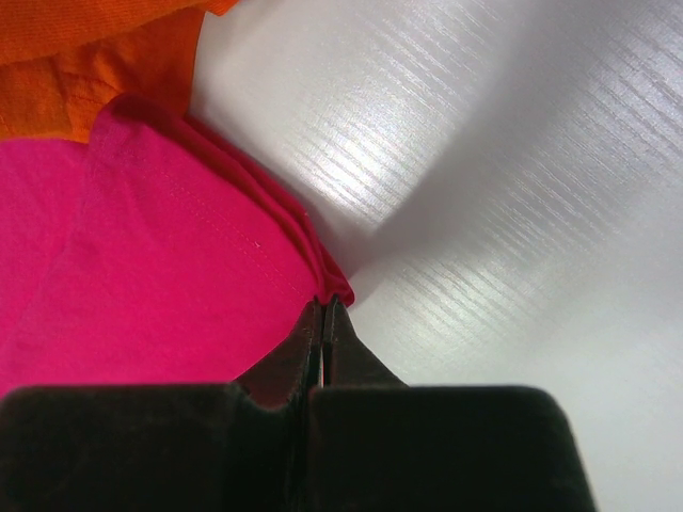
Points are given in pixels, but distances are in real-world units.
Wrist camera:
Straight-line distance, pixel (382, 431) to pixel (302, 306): 14.2 cm.
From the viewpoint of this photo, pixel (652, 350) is 13.9 cm away.
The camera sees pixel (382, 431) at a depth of 3.2 cm.
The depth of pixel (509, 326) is 15.3 cm.
